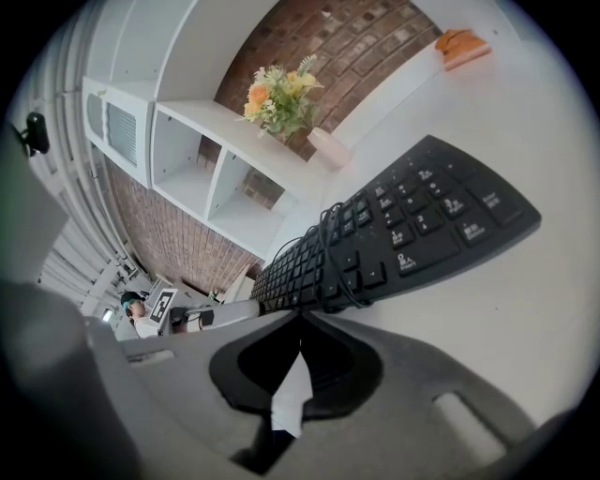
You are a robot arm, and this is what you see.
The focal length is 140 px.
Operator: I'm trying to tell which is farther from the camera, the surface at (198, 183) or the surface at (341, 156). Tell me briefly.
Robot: Probably the surface at (198, 183).
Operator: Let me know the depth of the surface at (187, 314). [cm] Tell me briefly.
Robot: About 15.0 centimetres.
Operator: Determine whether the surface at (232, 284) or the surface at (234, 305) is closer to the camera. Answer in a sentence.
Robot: That's the surface at (234, 305).
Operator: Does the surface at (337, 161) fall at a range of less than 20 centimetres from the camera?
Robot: No.
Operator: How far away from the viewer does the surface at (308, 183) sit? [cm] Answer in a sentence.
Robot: I'd estimate 35.5 centimetres.
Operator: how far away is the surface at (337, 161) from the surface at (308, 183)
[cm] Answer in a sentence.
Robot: My estimate is 9.7 centimetres.
